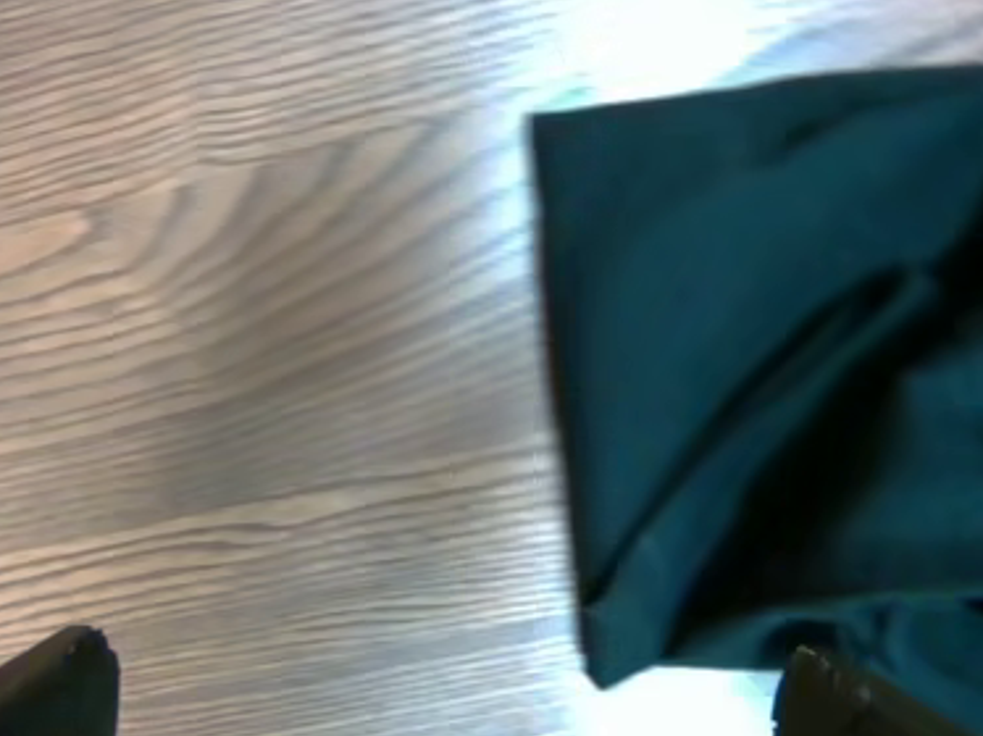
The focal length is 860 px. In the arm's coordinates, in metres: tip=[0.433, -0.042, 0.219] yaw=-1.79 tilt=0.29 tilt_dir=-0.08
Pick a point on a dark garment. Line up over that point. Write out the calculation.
Dark garment: at (918, 279)
Going straight down, the gripper lands at: (474, 363)
Error right in the image: about 0.155 m
Error up in the image: about 0.034 m
Image right, in the arm's axes = (cos(yaw), sin(yaw)) = (cos(-1.79), sin(-1.79)) = (-0.217, -0.976)
Image up, in the arm's axes = (-sin(yaw), cos(yaw)) = (0.976, -0.217)
Move = error right * image right + error up * image up = 0.155 * (-0.217, -0.976) + 0.034 * (0.976, -0.217) = (0.000, -0.159) m
Goal = tip + move = (0.433, -0.042) + (0.000, -0.159) = (0.433, -0.201) m
Distance to move = sqrt(0.000^2 + (-0.159)^2) = 0.159 m
Lined up before moving (within 0.02 m)? 0.159 >= 0.02, so no
